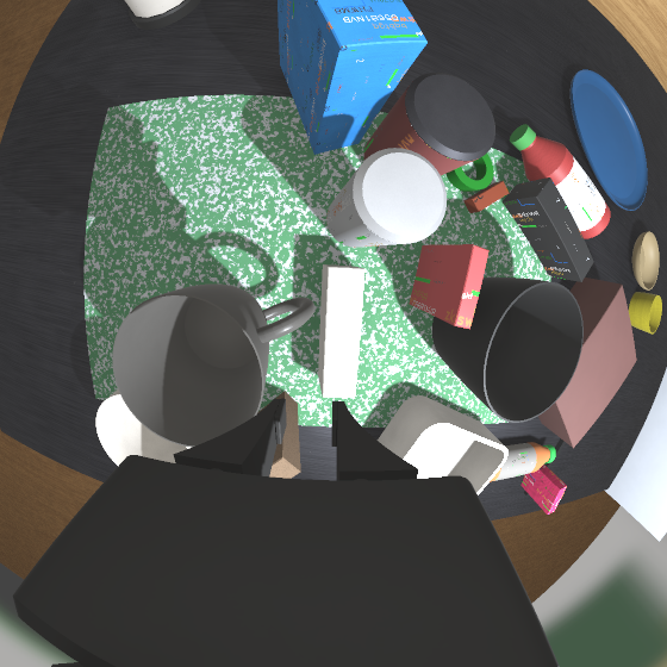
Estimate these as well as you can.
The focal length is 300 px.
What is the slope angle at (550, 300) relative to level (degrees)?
87°
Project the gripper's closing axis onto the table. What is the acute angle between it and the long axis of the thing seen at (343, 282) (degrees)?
89°
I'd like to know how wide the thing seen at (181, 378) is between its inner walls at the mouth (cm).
9.7cm
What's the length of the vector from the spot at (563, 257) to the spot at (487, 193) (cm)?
11.3cm
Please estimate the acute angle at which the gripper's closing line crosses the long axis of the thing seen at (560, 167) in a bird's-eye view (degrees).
29°
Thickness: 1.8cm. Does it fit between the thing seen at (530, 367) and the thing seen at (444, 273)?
no
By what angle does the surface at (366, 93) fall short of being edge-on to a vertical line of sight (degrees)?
0°
